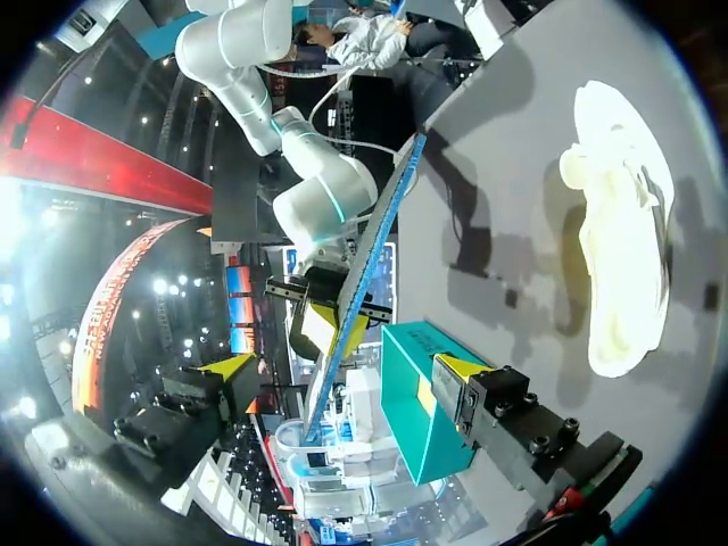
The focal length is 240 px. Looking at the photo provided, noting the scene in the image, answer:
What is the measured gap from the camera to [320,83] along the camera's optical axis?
2.289m

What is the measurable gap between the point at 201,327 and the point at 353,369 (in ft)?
13.791

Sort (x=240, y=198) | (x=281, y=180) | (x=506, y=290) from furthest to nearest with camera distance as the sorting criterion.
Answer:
(x=281, y=180), (x=240, y=198), (x=506, y=290)

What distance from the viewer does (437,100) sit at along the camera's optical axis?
1.637 metres

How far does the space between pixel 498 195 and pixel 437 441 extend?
18.79 inches

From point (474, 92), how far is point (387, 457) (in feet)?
21.188

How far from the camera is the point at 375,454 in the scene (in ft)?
14.868

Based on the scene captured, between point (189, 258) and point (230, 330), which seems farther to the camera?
point (230, 330)

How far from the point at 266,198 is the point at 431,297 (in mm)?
2349

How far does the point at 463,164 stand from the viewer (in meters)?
0.461

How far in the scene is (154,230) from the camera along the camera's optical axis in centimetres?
364.6

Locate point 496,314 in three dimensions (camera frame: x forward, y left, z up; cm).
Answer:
(39.1, -26.8, -8.2)

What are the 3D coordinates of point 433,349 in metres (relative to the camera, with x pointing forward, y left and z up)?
(0.505, -0.181, -0.178)

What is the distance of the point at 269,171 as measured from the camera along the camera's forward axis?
2549mm

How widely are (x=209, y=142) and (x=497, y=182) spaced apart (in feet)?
22.264

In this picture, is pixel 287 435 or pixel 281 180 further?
pixel 287 435

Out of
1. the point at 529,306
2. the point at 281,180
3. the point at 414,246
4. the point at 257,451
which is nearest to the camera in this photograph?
the point at 529,306

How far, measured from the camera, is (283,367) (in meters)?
6.014

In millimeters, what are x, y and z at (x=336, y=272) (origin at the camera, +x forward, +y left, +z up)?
(265, 20, -1)

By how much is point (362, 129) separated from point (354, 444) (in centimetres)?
603.9

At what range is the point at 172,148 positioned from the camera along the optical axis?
3690 millimetres

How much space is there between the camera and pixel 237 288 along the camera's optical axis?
19.468ft
